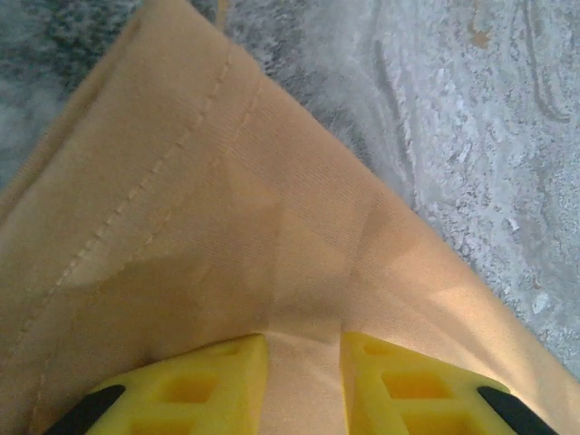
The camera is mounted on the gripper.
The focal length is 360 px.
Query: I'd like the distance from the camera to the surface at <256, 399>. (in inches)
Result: 3.5 inches.
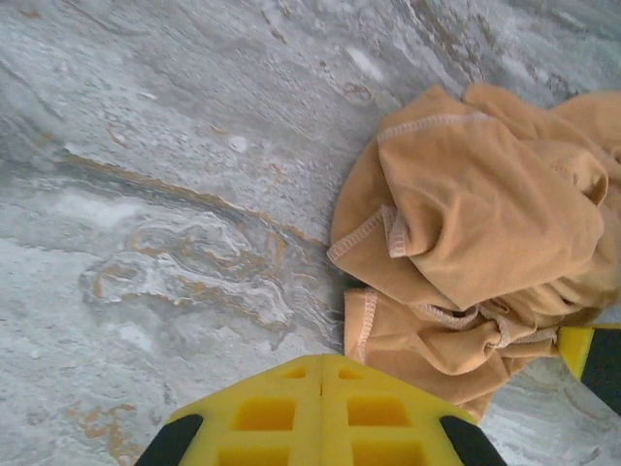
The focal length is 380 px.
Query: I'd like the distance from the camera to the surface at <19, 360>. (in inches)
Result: 6.3 inches.
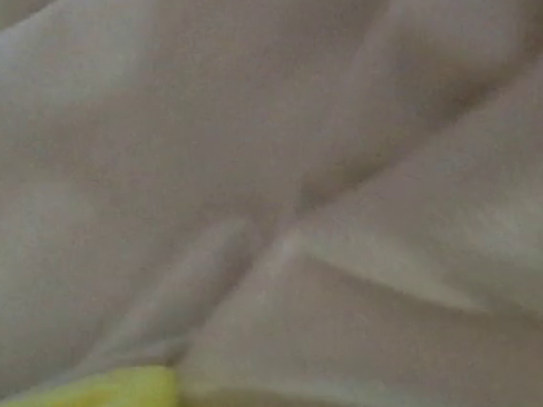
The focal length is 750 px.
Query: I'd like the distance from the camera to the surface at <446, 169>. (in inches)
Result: 3.4 inches.
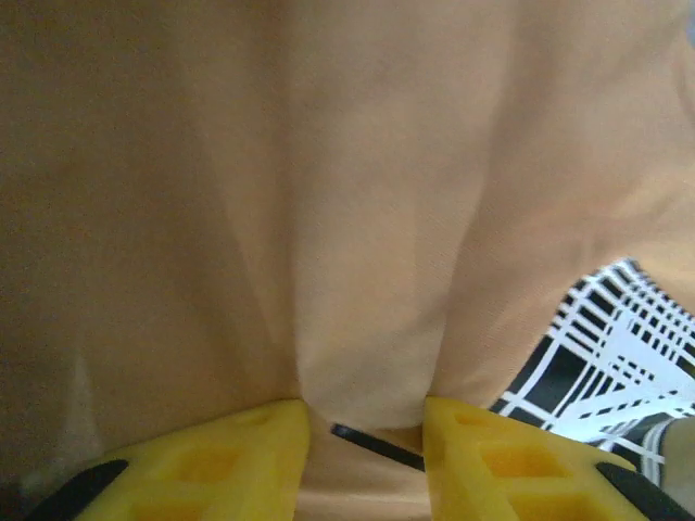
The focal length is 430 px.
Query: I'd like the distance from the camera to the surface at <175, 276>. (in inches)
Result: 2.8 inches.
